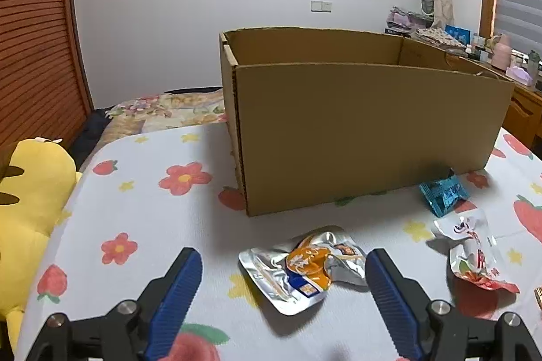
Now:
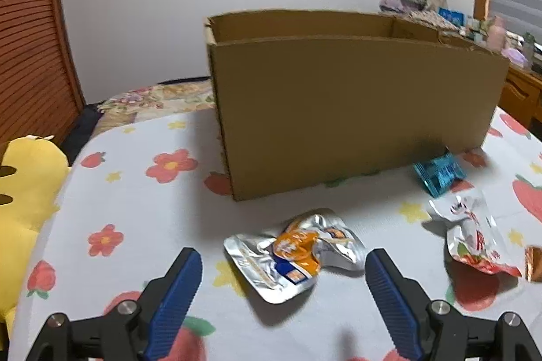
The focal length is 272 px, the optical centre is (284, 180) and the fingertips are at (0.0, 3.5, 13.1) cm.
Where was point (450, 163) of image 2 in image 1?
[454, 185]
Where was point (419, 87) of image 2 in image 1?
[428, 112]
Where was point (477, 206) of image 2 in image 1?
[479, 226]
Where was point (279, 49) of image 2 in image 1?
[300, 74]
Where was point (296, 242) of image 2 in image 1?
[308, 257]
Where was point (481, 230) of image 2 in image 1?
[482, 249]
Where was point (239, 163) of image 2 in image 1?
[255, 180]
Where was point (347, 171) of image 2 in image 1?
[356, 190]
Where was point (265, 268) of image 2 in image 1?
[279, 281]
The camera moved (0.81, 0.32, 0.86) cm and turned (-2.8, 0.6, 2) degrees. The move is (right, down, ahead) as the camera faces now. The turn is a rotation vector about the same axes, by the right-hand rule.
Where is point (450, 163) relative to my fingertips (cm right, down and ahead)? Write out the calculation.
Same point in image 1: (454, 185)
Lens distortion: too large to triangulate
Depth by eye ~ 21.8 cm
Right of the camera ~ 15.4 cm
Down from the camera ~ -1.6 cm
Offset = (right, down, depth) - fingertips = (15.4, -1.6, 21.8) - (0.0, 3.5, 13.1) = (15.4, -5.1, 8.7) cm
Is that point where the fingertips would close? no
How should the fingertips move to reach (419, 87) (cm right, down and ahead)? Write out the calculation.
Same point in image 1: (428, 112)
Lens distortion: too large to triangulate
Depth by eye ~ 18.6 cm
Right of the camera ~ 10.7 cm
Down from the camera ~ -7.3 cm
Offset = (right, down, depth) - fingertips = (10.7, -7.3, 18.6) - (0.0, 3.5, 13.1) = (10.7, -10.8, 5.5) cm
Is that point where the fingertips would close? no
